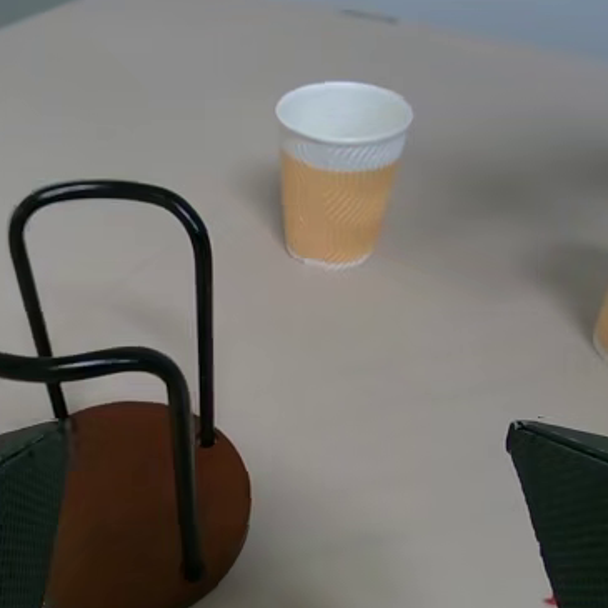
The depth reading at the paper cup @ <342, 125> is 0.36 meters.
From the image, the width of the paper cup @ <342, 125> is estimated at 0.06 meters.
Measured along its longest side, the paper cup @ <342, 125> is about 0.10 meters.
